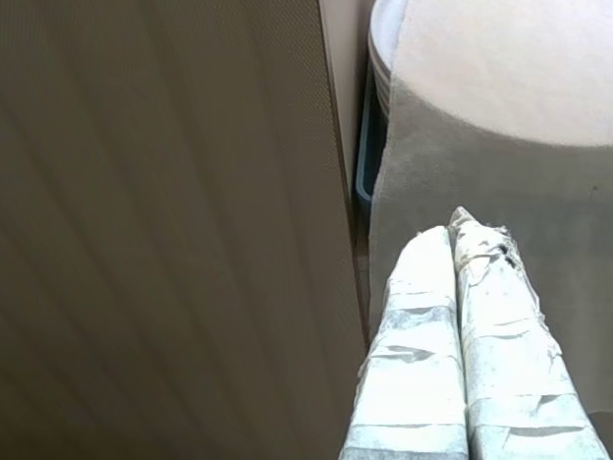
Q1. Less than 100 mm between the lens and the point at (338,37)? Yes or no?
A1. no

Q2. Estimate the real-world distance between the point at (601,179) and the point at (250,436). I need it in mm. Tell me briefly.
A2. ~391 mm

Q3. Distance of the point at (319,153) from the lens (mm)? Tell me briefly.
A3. Somewhere near 331 mm.

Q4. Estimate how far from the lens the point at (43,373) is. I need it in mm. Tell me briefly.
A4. Looks like 538 mm.

